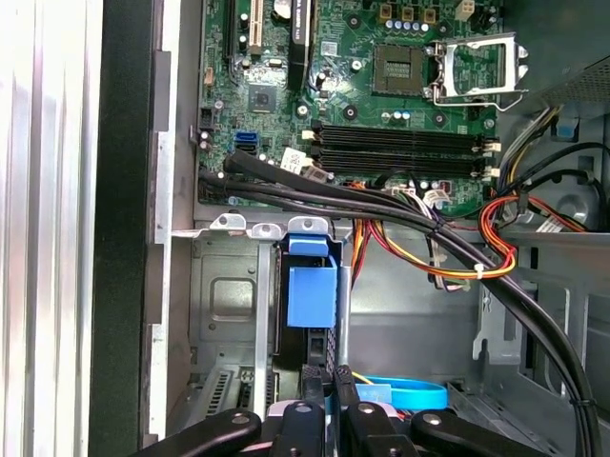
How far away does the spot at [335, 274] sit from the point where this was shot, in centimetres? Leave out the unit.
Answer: 16.4
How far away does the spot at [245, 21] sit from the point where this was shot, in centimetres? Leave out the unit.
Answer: 29.1
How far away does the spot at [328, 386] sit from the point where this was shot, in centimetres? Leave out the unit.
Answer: 15.3
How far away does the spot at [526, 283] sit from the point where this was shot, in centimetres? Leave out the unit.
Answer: 27.1
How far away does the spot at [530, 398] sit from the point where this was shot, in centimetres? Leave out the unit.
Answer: 26.4
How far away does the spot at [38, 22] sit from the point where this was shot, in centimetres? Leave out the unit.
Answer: 30.4
